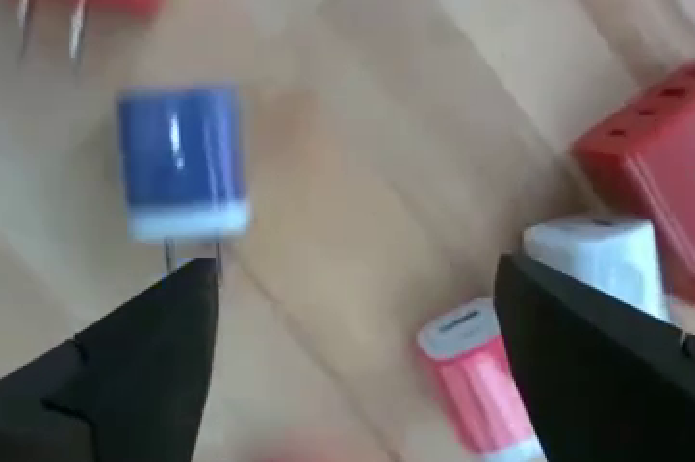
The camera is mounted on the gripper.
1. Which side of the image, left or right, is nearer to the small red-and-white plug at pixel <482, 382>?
right
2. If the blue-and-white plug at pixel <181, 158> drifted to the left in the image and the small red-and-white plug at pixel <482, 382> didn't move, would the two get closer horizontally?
no
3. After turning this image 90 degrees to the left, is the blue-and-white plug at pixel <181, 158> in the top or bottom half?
bottom
